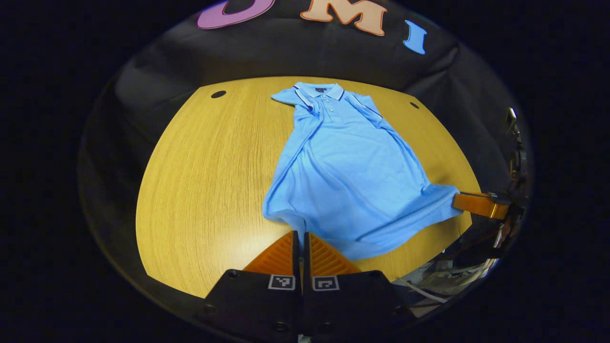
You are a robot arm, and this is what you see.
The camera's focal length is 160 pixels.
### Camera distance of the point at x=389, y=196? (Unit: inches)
approx. 9.6 in

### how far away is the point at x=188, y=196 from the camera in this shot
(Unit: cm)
approx. 20.7 cm

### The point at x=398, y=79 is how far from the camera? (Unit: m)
approx. 0.496 m

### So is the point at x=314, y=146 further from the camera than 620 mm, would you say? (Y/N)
N

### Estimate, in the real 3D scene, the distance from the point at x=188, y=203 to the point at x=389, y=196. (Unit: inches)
approx. 14.0 in

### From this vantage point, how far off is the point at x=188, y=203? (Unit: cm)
approx. 20.0 cm

